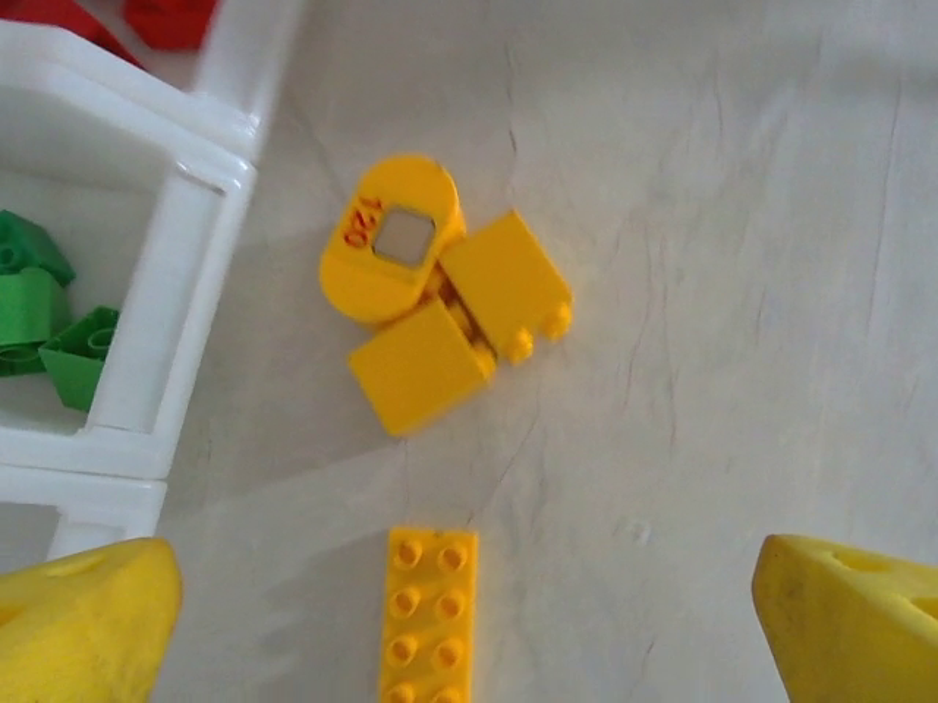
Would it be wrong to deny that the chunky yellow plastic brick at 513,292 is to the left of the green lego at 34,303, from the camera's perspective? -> no
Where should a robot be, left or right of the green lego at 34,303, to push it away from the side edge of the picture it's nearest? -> left
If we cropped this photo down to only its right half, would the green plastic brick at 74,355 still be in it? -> no
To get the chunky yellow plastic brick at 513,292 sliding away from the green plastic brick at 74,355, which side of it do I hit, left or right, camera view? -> left
